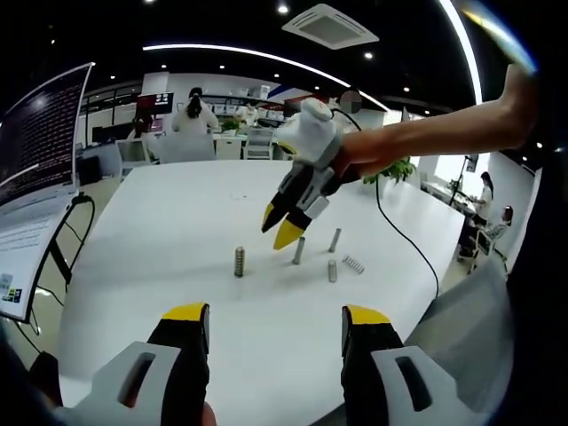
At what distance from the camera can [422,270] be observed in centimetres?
37.8

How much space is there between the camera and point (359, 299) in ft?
0.955

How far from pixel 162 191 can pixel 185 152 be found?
737mm

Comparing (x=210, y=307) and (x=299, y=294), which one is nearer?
(x=210, y=307)

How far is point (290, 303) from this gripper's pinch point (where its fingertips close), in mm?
175

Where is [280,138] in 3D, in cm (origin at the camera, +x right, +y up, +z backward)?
(0.1, 10.3, -21.6)

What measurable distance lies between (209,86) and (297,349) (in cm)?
621.5

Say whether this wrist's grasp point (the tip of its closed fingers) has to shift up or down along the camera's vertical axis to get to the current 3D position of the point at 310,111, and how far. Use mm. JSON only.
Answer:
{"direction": "up", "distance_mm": 182}

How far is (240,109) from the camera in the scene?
13.231ft

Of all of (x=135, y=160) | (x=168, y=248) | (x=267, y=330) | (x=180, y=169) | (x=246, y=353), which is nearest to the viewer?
(x=246, y=353)

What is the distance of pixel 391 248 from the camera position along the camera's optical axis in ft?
1.508

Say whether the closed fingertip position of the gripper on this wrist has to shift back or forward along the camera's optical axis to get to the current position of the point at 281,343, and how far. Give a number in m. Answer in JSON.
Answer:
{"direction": "forward", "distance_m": 0.094}

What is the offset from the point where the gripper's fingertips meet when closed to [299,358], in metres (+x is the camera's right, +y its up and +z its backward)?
(0.022, -0.116, -0.077)

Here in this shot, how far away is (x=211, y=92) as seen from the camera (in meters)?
4.384

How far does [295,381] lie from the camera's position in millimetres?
163

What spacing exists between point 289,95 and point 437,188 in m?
5.246

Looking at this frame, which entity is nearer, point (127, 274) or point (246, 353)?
point (246, 353)

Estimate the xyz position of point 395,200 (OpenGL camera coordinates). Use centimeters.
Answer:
(65.9, 12.0, -91.4)

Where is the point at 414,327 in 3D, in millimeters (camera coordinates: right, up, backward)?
(241, -189, -230)

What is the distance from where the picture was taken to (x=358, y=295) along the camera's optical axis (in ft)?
0.980

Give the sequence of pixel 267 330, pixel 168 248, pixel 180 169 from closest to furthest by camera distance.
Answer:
pixel 267 330
pixel 168 248
pixel 180 169

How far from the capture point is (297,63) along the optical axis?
3.274m

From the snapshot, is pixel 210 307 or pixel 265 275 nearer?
pixel 210 307

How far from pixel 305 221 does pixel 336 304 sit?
15.4 centimetres

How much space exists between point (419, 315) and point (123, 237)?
0.654m

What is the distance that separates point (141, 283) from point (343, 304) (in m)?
0.346

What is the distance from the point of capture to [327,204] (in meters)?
0.239
